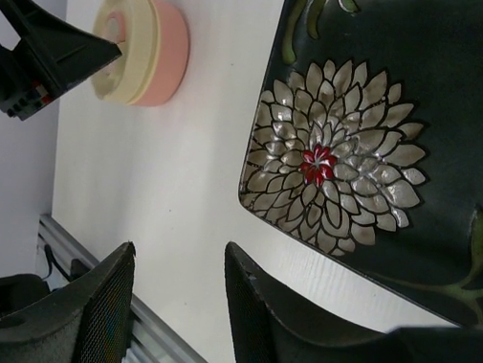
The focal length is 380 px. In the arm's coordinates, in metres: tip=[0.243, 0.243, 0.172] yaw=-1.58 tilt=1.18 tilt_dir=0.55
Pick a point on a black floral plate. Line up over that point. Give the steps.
Black floral plate: at (368, 164)
Where the gripper would land: (359, 232)
Gap right in the picture ≈ 0.005 m
Gap up in the picture ≈ 0.044 m
Picture right, in the arm's axes = (cos(yaw), sin(yaw)) = (cos(-1.58), sin(-1.58)) = (-0.009, -1.000)
Picture up, in the arm's axes = (-sin(yaw), cos(yaw)) = (1.000, -0.009)
Move = gap right × picture right + gap up × picture up = 0.005 × (-0.009, -1.000) + 0.044 × (1.000, -0.009) = (0.044, -0.005) m
Target = tip + move = (0.243, 0.243) + (0.044, -0.005) = (0.287, 0.238) m
Distance to move = √(0.044² + (-0.005)²) = 0.044 m
Lined up before the move (within 0.02 m)? 0.044 ≥ 0.02, so no
